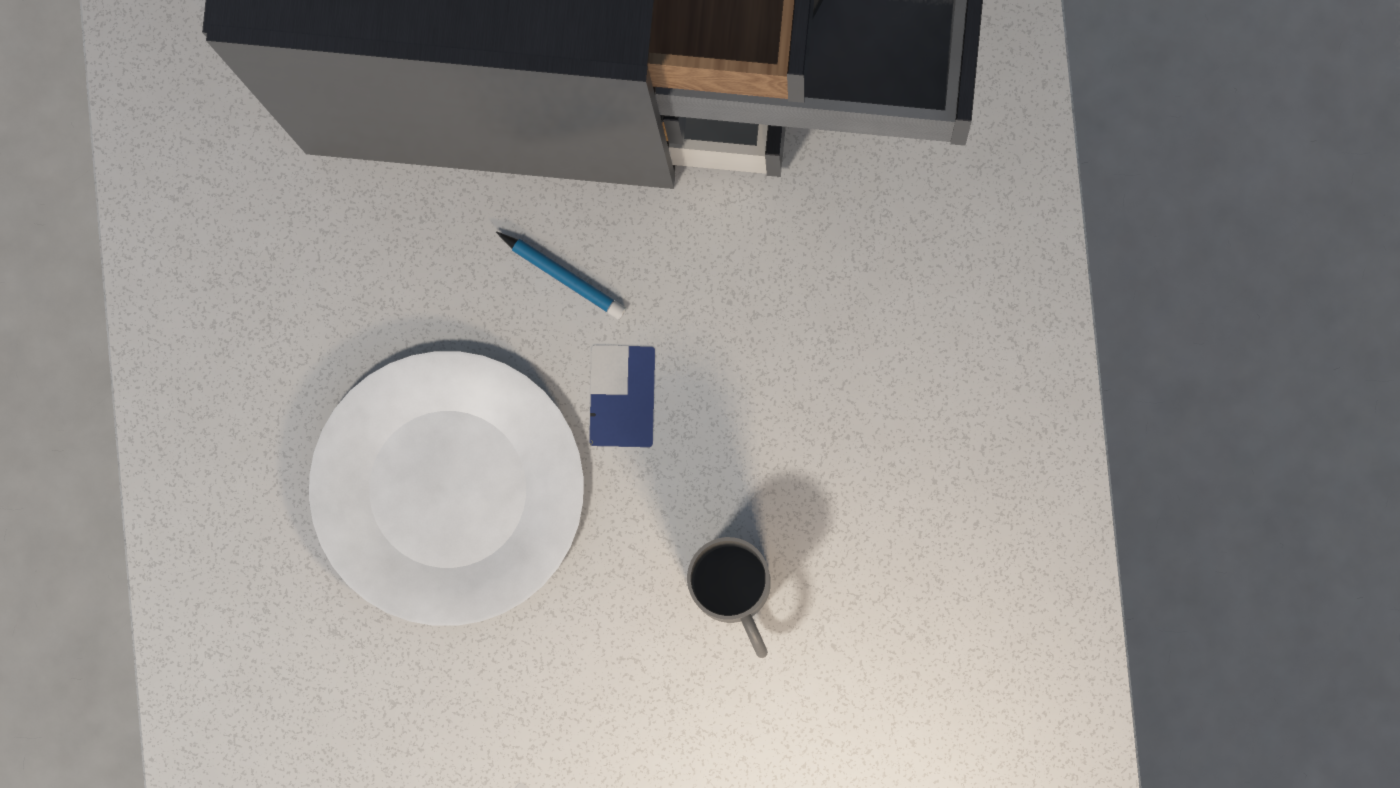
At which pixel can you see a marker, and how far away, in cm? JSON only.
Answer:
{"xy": [564, 276], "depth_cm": 386.7}

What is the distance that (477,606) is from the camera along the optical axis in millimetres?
3843

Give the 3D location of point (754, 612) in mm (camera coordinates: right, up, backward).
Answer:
(45, -182, -3796)

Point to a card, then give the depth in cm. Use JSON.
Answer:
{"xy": [622, 396], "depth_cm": 386.9}

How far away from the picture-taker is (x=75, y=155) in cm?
454.9

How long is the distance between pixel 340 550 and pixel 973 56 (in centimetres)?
77.4

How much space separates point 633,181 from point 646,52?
0.613 m

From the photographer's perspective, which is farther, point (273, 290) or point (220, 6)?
point (273, 290)

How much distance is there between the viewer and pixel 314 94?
11.455ft

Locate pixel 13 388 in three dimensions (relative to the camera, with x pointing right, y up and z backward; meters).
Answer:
(-0.684, 0.005, -4.533)

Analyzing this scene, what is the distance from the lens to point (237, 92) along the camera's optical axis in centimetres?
389.8

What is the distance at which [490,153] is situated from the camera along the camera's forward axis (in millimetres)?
3757

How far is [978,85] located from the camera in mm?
3882

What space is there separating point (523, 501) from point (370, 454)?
0.447 ft

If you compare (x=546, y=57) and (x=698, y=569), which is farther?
(x=698, y=569)

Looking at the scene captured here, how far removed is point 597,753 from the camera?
151.51 inches

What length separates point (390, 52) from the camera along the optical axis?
325.0 cm

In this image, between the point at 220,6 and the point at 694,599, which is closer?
the point at 220,6

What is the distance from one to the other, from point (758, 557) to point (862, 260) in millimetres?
278
